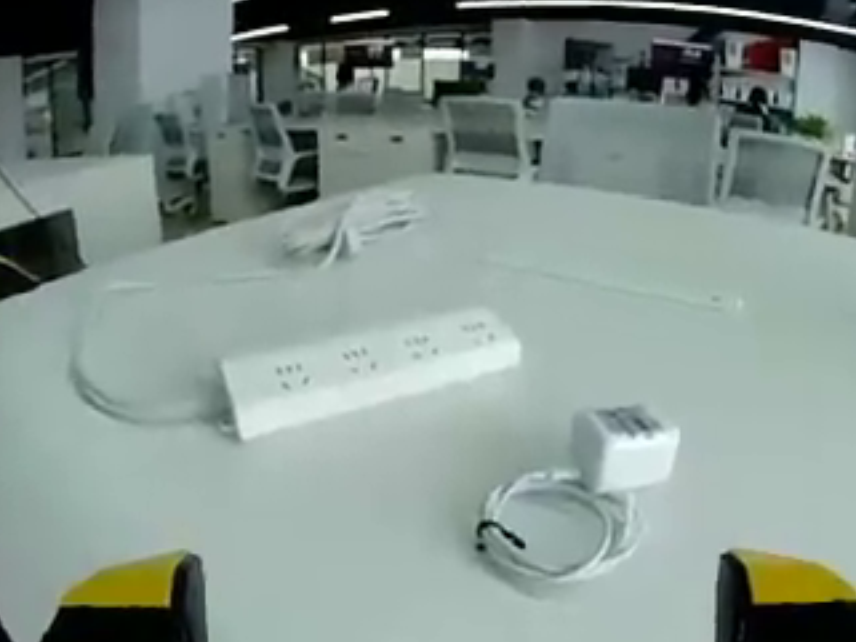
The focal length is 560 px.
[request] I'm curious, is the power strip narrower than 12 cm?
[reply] Yes.
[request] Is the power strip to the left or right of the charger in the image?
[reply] Left.
